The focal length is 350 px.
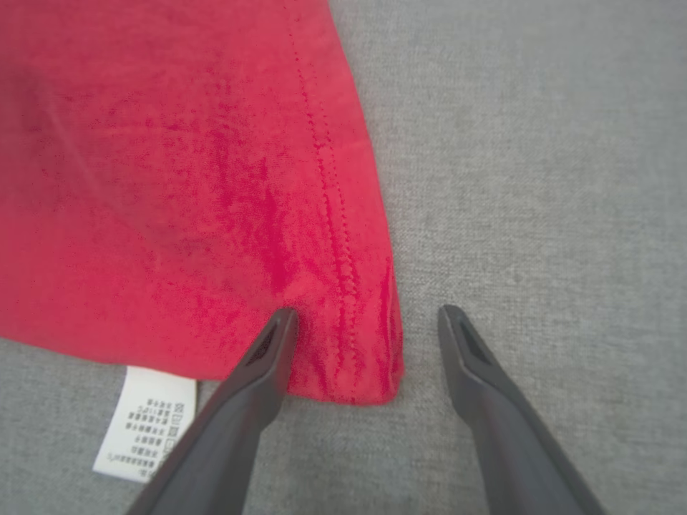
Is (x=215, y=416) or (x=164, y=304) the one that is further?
(x=164, y=304)

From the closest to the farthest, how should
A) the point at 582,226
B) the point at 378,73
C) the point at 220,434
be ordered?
the point at 220,434, the point at 582,226, the point at 378,73

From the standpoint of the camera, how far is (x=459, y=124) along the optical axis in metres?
0.113

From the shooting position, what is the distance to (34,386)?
0.382ft

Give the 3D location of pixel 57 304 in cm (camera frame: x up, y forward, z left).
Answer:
(-1.5, 11.9, 9.4)

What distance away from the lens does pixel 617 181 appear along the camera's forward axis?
9.6 centimetres

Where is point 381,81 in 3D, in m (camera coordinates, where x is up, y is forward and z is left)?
(0.063, 0.127, -0.014)

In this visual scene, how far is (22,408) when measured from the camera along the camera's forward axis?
115 mm

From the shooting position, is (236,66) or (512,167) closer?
(512,167)

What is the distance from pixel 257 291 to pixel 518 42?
0.125m

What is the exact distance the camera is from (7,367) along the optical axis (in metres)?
0.121

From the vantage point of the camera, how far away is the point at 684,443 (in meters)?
0.073

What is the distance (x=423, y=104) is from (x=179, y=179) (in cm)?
8.5

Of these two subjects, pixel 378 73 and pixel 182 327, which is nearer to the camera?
pixel 182 327

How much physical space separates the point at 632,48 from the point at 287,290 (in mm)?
141

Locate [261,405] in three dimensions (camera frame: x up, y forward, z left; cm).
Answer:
(-3.2, 7.9, 1.8)

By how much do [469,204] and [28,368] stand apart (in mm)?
151

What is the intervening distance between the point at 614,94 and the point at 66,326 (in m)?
0.190

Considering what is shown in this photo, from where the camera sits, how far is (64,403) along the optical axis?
0.112 m

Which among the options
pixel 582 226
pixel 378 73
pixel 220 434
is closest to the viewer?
pixel 220 434

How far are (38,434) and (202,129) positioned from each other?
0.111m

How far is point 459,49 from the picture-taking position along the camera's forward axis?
126 millimetres

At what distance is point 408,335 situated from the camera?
9.4cm
